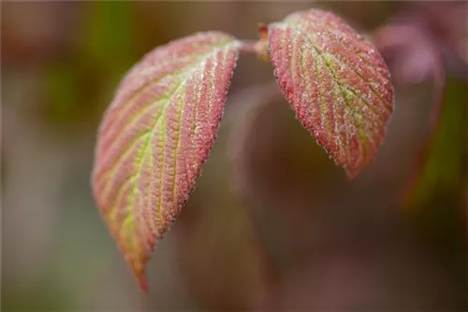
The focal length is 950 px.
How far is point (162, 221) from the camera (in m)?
0.191
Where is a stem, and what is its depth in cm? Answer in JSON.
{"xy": [256, 49], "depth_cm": 21.2}
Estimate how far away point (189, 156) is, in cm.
18.5
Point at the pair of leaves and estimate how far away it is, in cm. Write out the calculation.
Pixel: (193, 113)
Edge pixels: (92, 177), (375, 51)
Apparent span = √((375 − 92)² + (177 − 51)²) = 310 px
Physical span ≈ 6.4 cm
Depth = focal length × physical span ÷ apparent span = 950 × 6.4 ÷ 310 = 19.6 cm
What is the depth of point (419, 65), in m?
0.270
